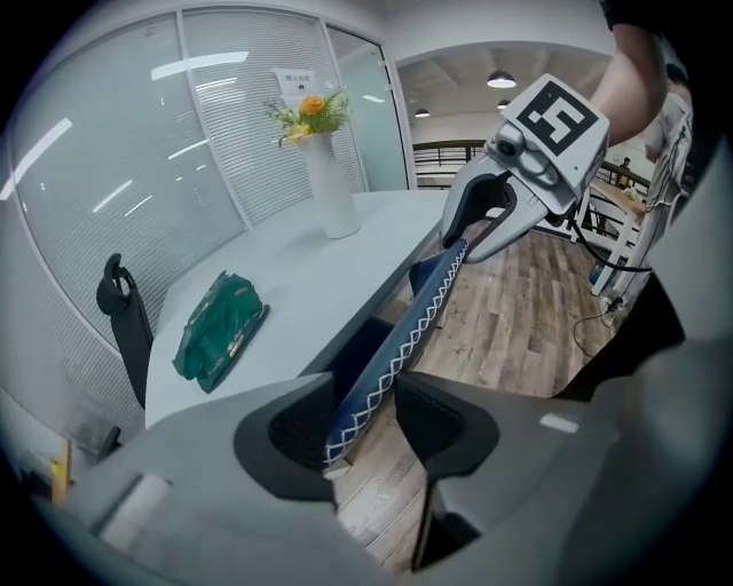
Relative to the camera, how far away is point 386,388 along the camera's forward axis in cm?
9.4

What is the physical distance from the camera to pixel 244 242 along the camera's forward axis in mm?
683

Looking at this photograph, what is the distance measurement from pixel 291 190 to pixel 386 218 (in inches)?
36.72

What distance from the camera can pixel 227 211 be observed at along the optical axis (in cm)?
77.5

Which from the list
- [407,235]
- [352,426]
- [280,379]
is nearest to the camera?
[352,426]

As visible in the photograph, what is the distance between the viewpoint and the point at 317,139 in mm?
273

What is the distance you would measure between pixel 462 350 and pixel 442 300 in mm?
929

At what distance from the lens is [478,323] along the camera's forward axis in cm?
93.5

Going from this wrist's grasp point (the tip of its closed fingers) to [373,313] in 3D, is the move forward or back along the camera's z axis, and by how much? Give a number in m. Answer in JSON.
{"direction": "forward", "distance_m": 0.142}

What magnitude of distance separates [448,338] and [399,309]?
0.382 meters

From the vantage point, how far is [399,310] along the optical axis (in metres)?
1.173

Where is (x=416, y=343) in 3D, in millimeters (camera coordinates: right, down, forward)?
(35, 35, 108)

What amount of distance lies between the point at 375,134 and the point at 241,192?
1.593m

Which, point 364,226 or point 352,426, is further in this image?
point 364,226

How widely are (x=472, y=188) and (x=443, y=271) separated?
10.8cm

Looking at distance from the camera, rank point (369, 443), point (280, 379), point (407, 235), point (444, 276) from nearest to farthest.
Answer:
1. point (444, 276)
2. point (280, 379)
3. point (407, 235)
4. point (369, 443)

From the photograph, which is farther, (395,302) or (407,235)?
(395,302)

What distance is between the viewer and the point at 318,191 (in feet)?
1.140

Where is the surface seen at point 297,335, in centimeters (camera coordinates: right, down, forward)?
(-8.7, 5.9, 21.3)

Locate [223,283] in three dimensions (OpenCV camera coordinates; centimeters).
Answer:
(-18.5, -1.0, 19.1)

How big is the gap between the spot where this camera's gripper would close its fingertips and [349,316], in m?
0.115

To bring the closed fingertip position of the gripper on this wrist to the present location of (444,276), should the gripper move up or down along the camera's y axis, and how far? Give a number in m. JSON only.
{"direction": "up", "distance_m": 0.065}

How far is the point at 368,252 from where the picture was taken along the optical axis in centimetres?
33.0

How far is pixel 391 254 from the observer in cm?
30.7

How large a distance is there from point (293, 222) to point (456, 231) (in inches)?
26.35

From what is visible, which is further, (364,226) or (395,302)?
(395,302)

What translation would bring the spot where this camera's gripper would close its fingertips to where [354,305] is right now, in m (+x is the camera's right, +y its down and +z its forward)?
(-0.021, -0.034, 0.123)
